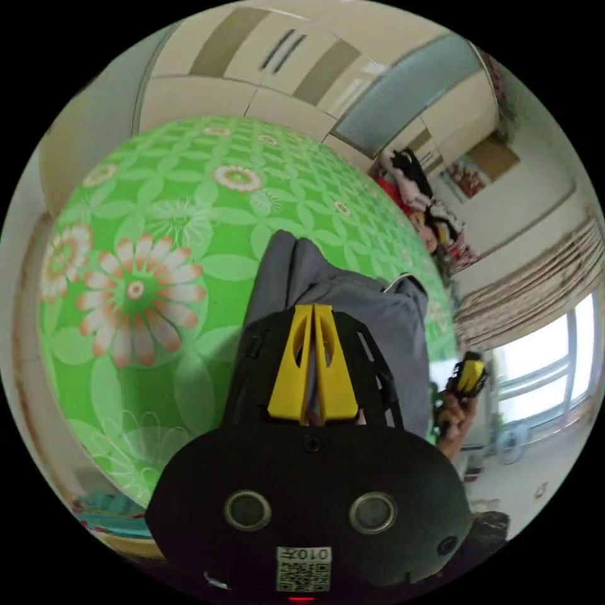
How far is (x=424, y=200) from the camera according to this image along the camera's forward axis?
1058 mm

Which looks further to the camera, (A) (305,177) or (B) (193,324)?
(A) (305,177)

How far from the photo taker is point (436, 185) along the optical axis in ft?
5.04

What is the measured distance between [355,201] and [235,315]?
1.568 feet

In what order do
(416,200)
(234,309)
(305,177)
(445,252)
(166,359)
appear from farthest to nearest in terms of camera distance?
(445,252)
(416,200)
(305,177)
(234,309)
(166,359)

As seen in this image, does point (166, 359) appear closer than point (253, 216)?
Yes

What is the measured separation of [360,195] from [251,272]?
1.750 ft

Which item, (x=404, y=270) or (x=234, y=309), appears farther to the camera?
(x=404, y=270)

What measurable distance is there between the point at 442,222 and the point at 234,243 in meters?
2.02

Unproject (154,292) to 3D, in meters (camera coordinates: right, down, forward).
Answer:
(-0.138, -0.015, 0.128)

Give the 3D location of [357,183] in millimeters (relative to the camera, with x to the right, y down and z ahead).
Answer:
(200, -478, 558)

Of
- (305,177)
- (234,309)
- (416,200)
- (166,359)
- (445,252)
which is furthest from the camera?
(445,252)

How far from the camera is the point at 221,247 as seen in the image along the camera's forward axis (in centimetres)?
18.1

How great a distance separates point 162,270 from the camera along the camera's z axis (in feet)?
0.45

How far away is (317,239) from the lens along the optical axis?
277mm

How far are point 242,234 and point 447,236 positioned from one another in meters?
2.03

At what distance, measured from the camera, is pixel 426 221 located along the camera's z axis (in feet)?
4.66

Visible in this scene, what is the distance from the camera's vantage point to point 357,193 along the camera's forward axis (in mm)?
497

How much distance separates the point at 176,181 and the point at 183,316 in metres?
0.21

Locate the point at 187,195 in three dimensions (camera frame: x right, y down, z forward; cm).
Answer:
(-15.8, -15.4, 17.7)

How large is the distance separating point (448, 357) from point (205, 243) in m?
0.69

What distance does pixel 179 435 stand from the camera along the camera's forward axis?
9.9cm

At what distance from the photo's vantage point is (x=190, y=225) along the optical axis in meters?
0.17
